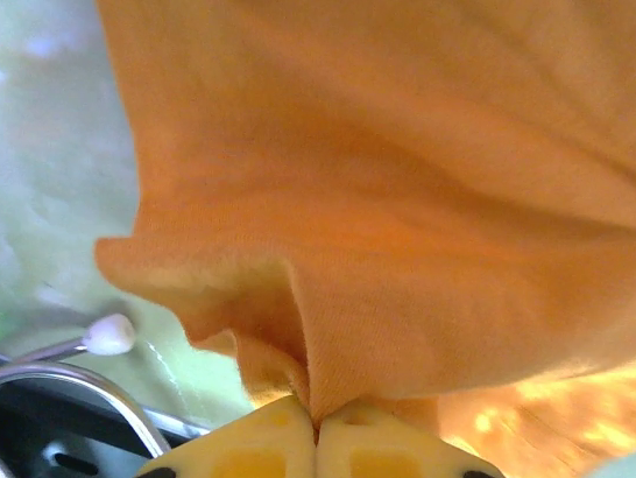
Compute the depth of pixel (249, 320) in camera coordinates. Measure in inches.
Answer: about 4.3 inches
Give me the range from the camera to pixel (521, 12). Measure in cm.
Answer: about 10.1 centimetres
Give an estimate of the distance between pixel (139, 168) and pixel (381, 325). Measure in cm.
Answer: about 7.3 centimetres
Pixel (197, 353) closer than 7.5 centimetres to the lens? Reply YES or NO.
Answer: NO
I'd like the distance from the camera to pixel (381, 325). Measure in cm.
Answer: about 9.7 centimetres
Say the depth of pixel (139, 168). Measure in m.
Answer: about 0.118 metres
